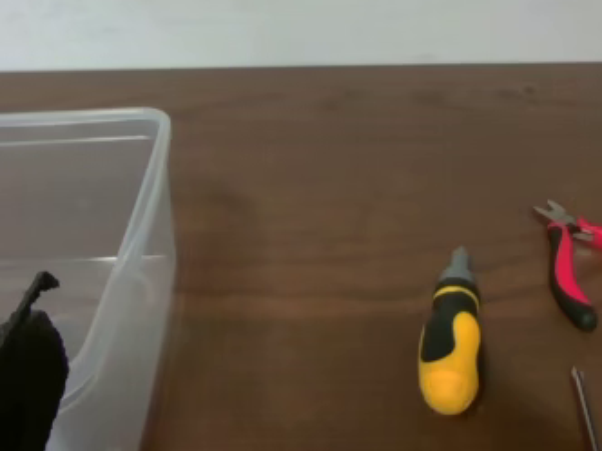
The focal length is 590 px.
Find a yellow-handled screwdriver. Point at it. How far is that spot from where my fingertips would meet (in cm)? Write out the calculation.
Where the fingertips would meet: pixel (338, 360), depth ≈ 9.5 cm
Yellow-handled screwdriver: pixel (450, 334), depth ≈ 27.3 cm
Forward = object depth − fingertip depth = 27.3 − 9.5 = 17.8 cm
Right of the fingertips ≈ 5.2 cm
Down from the fingertips ≈ 5.3 cm
Total distance = √(forward² + right² + down²) = √(17.8² + 5.2² + 5.3²) = 19.3 cm
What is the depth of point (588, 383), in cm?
28.3
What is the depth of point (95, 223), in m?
0.335
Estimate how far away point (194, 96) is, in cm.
55.8
